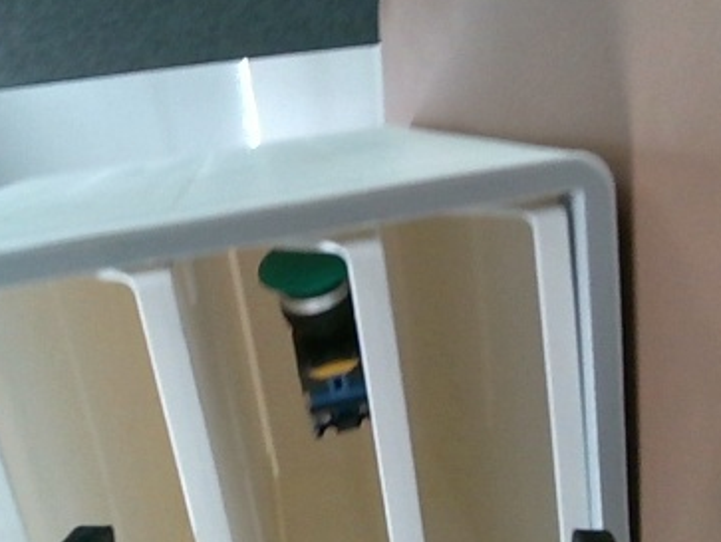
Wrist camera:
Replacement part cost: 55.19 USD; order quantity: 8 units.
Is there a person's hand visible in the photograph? No, there is not.
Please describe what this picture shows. The picture shows a white compartmented holder with a beige interior, in which a black component with a green round top and a blue lower part is partly hidden behind a white divider.
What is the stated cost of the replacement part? 55.19 USD
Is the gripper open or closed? The gripper appears to be open, with its two dark tips far apart.
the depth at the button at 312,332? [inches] 11.9
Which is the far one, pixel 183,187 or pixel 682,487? pixel 183,187
